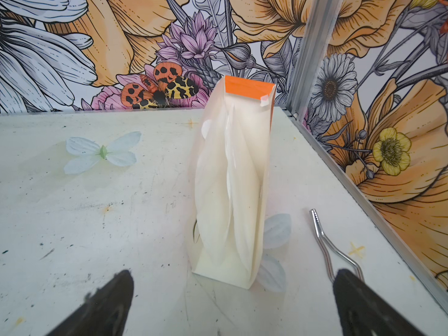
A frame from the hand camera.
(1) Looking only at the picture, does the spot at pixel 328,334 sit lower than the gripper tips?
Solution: Yes.
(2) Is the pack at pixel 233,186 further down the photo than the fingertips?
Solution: No.
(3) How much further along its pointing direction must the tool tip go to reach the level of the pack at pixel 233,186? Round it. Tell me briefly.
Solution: Roughly 8 centimeters.
